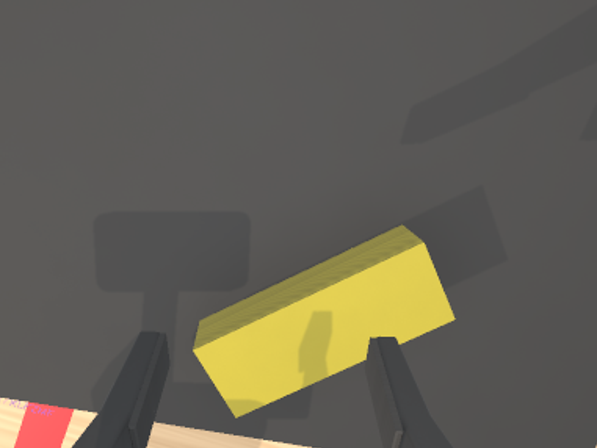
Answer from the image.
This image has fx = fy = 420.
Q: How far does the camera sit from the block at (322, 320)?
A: 19.0 cm.
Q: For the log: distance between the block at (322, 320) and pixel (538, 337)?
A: 13.0 cm.
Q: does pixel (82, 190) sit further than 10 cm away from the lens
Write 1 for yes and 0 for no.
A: 1
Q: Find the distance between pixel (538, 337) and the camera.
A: 23.8 cm.
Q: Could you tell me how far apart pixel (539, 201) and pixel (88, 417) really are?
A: 25.9 cm.
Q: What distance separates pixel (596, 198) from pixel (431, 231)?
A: 8.2 cm.
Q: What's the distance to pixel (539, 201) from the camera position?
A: 21.6 cm.
